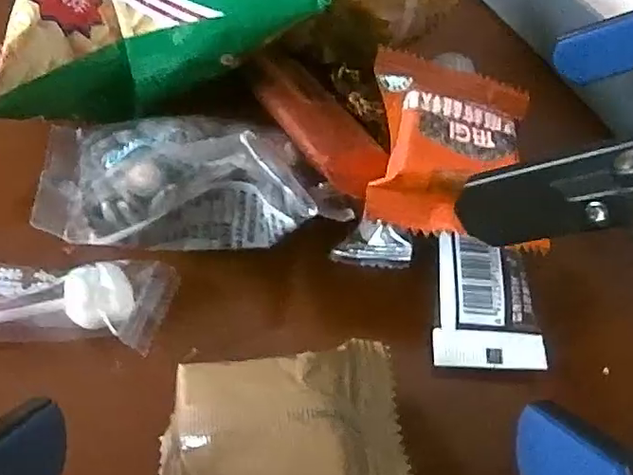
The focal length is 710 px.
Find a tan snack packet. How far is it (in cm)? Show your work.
Pixel: (288, 448)
Endpoints: (159, 472), (403, 449)
Apparent size = √((403 - 159)² + (472 - 449)²) = 245 px
Real size ≈ 5.9 cm
Depth = focal length × real size / apparent size = 710 × 5.9 / 245 = 17.1 cm
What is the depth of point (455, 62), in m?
0.269
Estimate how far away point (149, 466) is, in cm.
17.5
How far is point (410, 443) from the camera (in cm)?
18.6
